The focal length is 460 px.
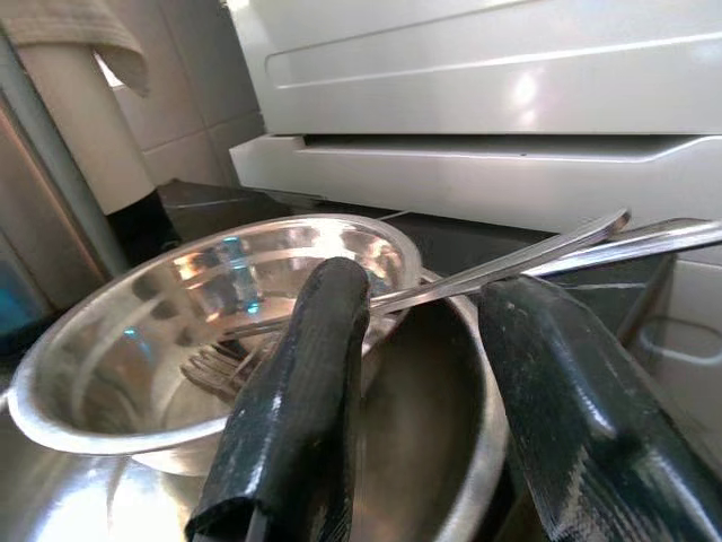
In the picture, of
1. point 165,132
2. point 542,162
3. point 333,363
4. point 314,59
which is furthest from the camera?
point 165,132

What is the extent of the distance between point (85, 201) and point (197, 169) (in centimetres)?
36.0

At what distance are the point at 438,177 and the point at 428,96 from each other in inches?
2.43

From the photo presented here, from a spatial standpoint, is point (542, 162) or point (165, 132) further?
point (165, 132)

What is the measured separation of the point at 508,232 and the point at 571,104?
0.10 metres

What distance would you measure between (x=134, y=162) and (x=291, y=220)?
297 millimetres

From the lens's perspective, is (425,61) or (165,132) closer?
(425,61)

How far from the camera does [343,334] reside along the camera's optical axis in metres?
0.07

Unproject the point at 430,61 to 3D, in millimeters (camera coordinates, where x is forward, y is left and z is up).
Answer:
(323, -44, 143)

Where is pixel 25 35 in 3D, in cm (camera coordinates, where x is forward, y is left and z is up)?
(33.8, 25.9, 17.0)

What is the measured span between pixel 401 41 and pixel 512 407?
31.3cm

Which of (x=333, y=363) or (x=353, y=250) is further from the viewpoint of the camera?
(x=353, y=250)

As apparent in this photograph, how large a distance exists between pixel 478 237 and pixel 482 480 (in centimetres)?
22.5

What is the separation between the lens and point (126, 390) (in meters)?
0.18

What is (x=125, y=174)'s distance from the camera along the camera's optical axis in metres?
0.42

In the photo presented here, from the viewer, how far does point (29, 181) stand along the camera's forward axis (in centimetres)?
27.4

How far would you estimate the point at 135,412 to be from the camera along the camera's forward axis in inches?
7.00

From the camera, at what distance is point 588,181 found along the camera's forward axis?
28.0 cm

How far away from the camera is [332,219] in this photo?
210 millimetres

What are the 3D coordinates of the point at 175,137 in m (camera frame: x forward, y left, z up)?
(0.611, 0.263, 0.169)

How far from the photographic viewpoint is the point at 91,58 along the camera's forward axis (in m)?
0.40

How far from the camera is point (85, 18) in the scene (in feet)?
1.24

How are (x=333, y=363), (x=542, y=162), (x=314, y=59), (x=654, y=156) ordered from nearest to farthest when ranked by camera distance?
(x=333, y=363), (x=654, y=156), (x=542, y=162), (x=314, y=59)
